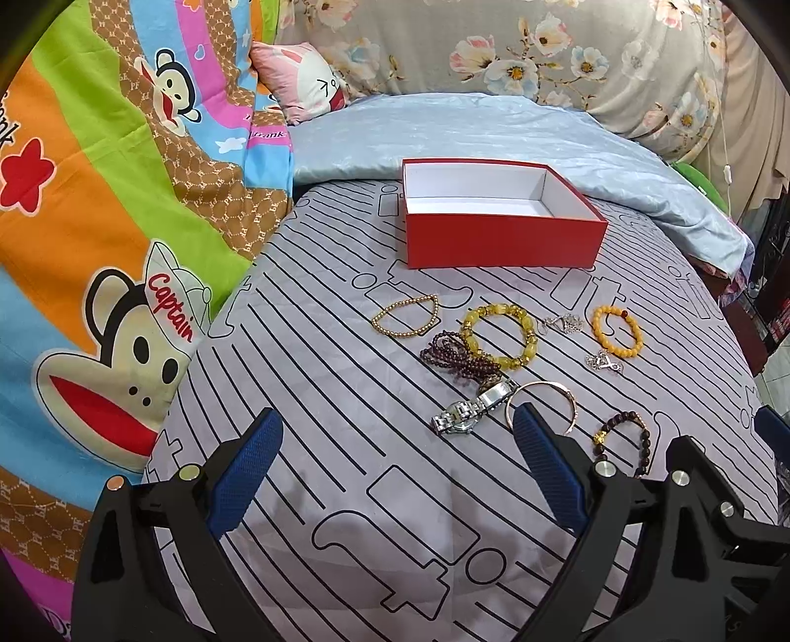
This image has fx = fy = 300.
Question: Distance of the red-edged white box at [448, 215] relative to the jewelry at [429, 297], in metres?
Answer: roughly 0.08 m

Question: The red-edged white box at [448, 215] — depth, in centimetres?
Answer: roughly 27 cm

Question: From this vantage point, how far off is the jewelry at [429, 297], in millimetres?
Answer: roughly 288 mm

